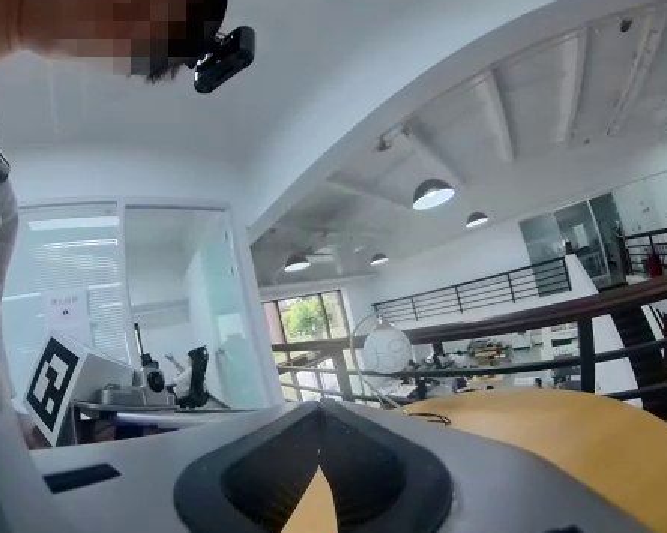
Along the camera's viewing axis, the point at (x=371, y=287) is 6.23 m out.
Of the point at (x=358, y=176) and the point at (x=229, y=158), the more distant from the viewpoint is the point at (x=358, y=176).
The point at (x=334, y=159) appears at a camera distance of 1.43 m.
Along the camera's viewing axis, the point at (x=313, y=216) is 4.51 m out.
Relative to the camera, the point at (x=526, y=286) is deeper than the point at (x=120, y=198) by 2.96 m.
